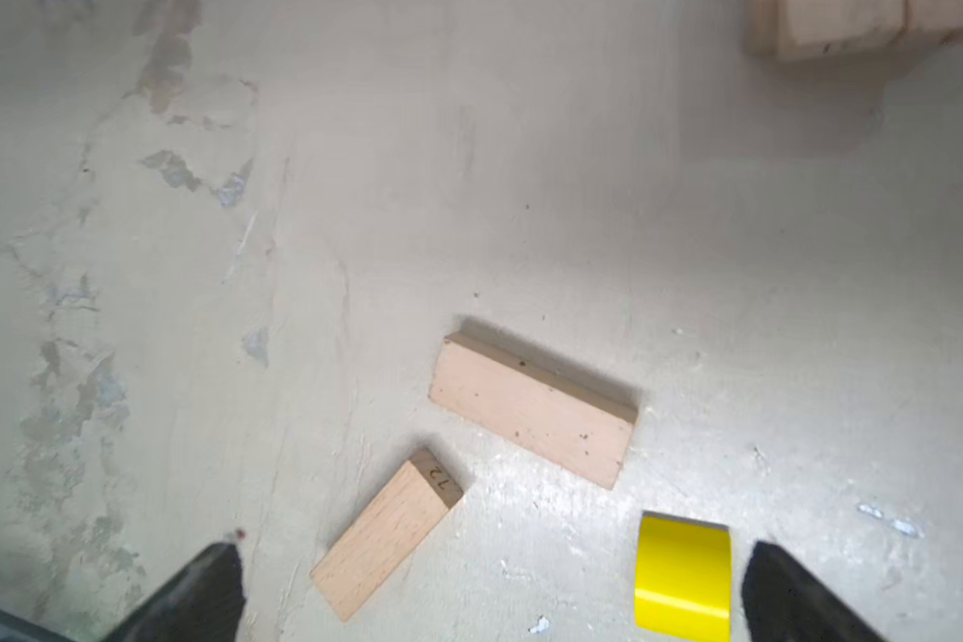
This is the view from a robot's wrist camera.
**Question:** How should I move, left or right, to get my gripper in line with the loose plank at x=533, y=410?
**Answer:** right

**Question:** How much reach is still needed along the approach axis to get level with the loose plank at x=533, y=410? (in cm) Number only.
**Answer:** 9.2

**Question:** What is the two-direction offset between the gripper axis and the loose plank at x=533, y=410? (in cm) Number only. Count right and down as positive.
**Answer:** [1.6, 4.2]

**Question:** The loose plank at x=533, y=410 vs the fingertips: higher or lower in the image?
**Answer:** higher

